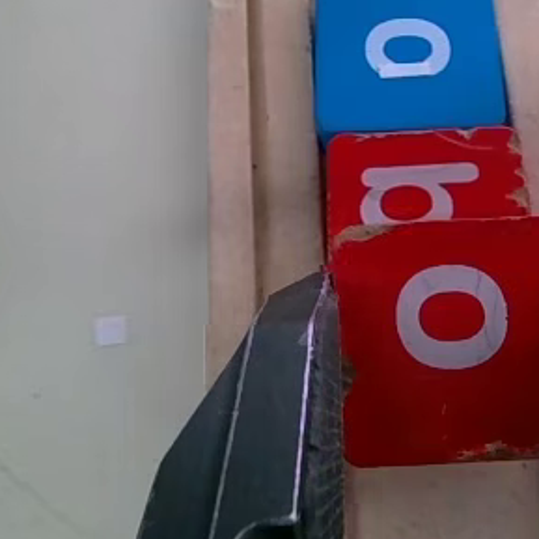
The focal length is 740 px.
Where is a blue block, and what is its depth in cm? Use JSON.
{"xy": [409, 56], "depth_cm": 12.8}
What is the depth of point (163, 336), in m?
0.120
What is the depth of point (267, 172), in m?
0.127
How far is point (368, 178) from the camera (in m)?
0.116
